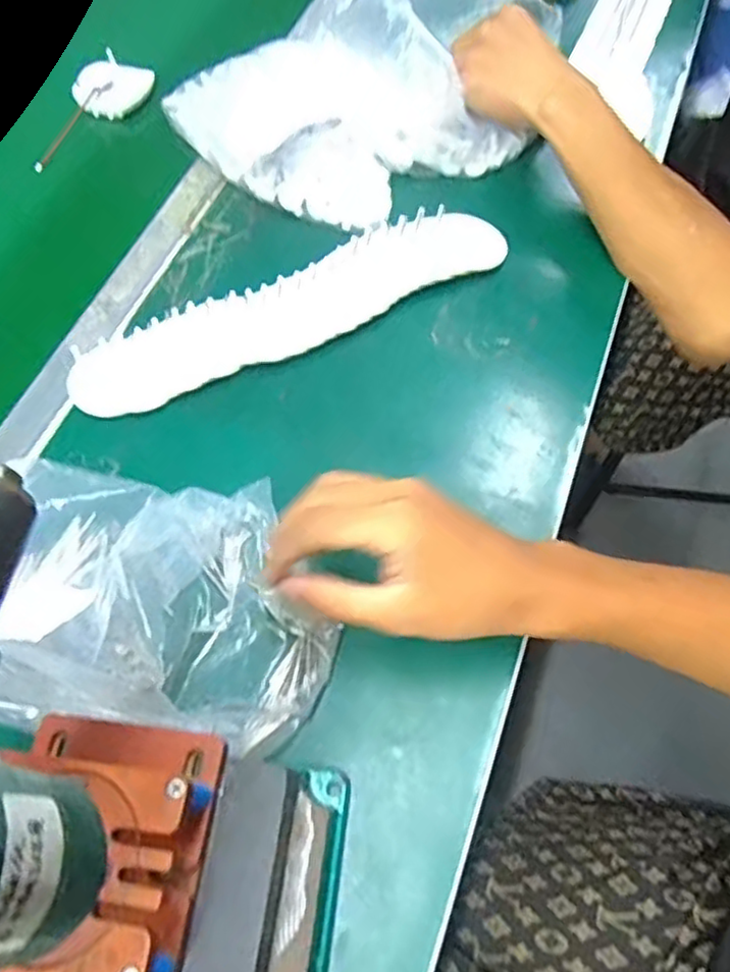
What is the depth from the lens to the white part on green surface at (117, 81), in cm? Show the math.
Edges: (79, 71), (143, 104)
True span across the view ≈ 7.0 cm
Span in the image = √((143 − 79)² + (104 − 71)²) = 72 px
Focal length ≈ 690 px
Depth = focal length × true span / span in the image = 690 × 7.0 / 72 = 67.1 cm
